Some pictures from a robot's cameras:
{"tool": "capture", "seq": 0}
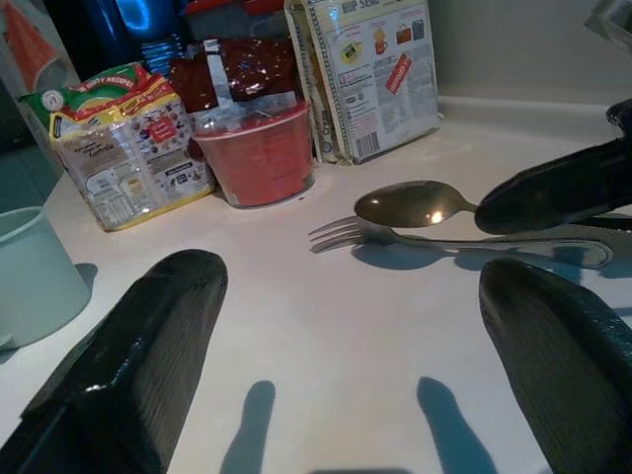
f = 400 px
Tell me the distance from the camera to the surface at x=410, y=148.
47.0 centimeters
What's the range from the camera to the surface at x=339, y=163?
47.7 centimeters
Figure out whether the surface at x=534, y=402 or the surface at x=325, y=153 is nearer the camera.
the surface at x=534, y=402
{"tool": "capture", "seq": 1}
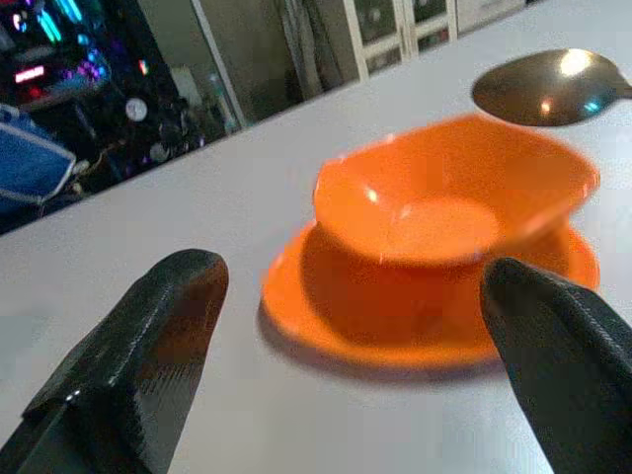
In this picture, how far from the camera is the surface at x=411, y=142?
35.4 centimeters
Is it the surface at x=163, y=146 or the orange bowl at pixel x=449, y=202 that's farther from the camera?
the surface at x=163, y=146
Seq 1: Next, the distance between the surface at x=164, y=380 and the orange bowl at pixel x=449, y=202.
30.5 centimeters
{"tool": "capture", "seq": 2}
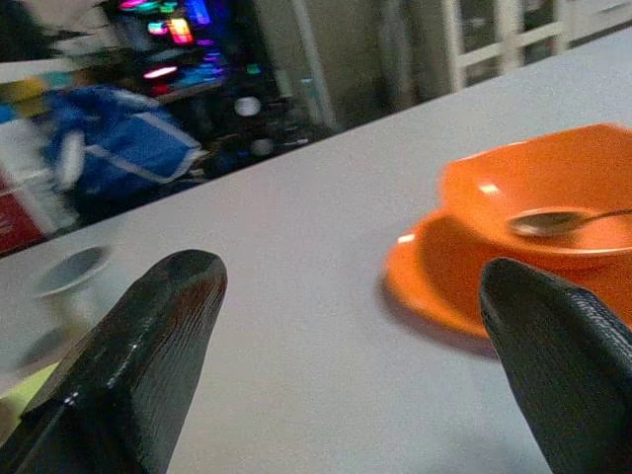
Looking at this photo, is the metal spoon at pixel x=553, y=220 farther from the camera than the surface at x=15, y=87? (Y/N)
N
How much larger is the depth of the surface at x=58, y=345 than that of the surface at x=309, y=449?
16.8 centimeters
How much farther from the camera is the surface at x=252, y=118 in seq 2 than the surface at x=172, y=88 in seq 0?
53.1 centimeters
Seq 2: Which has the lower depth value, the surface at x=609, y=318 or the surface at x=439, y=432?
the surface at x=609, y=318
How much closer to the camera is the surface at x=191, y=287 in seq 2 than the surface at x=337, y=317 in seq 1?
19.4 centimeters
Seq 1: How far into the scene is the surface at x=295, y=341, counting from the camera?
27.1 centimeters
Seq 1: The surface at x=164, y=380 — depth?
6.9 centimeters
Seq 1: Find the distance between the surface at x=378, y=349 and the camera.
24.3 centimeters
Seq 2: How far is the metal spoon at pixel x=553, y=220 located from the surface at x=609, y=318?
31.1 centimeters
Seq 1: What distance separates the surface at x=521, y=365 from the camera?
8.4 centimeters
